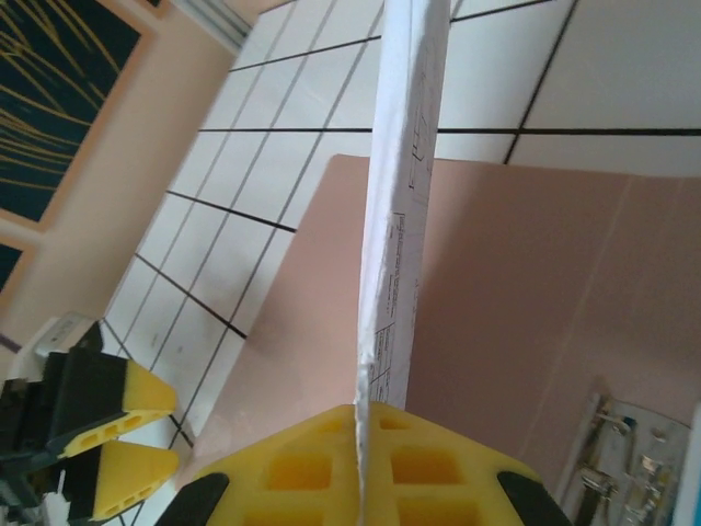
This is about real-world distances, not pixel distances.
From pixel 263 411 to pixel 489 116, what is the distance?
258 millimetres

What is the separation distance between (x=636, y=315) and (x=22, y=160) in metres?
0.693

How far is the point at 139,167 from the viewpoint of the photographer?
64.9 cm

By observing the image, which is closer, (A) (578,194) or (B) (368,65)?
(A) (578,194)

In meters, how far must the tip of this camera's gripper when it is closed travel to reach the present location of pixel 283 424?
0.224

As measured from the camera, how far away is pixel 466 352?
0.753 ft

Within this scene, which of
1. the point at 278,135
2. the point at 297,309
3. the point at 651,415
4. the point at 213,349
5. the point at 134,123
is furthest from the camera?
the point at 134,123

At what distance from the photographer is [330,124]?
1.321 feet

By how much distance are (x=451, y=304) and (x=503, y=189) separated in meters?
0.074

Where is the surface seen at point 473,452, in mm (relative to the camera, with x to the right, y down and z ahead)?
(20, 29, 68)

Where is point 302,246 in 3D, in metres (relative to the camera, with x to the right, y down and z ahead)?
(-0.039, -0.018, 0.360)

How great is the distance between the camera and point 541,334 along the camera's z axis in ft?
0.679

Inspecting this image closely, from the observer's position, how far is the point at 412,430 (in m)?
0.076

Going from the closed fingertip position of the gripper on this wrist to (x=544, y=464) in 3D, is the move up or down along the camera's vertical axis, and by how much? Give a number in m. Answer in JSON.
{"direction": "down", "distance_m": 0.051}

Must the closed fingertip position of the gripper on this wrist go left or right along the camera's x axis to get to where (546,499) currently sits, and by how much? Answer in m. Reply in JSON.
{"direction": "right", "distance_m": 0.024}

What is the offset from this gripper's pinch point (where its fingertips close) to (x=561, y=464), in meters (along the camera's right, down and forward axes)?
(0.088, 0.049, 0.089)

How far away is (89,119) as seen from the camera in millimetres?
602

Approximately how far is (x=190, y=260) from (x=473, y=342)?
1.189 feet

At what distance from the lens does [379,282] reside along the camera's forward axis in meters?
0.094

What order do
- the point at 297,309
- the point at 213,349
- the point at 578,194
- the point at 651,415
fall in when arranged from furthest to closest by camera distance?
the point at 213,349 → the point at 297,309 → the point at 578,194 → the point at 651,415

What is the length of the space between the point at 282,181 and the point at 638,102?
11.58 inches

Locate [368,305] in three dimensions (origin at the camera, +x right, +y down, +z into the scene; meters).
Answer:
(0.004, 0.008, 0.093)

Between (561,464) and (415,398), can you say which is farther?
(415,398)

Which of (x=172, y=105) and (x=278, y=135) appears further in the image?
(x=172, y=105)

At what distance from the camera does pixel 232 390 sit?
35.1 centimetres

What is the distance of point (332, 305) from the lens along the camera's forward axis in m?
0.310

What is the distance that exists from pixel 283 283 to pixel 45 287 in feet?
1.472
